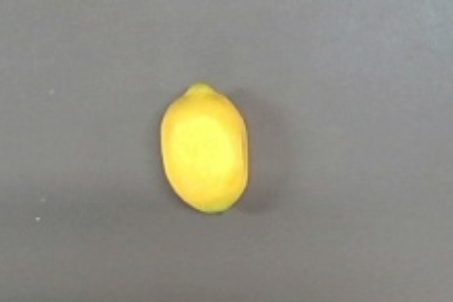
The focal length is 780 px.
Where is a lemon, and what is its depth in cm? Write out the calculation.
Position in the image: (202, 129)
Endpoints: (204, 83), (204, 210)
Size in the image = 210 - 83 = 127 px
Actual size ~ 8.9 cm
Distance = focal length * actual size / size in the image = 780 * 8.9 / 127 = 54.7 cm
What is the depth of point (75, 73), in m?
0.58
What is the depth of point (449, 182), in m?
0.59
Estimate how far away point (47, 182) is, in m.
0.60
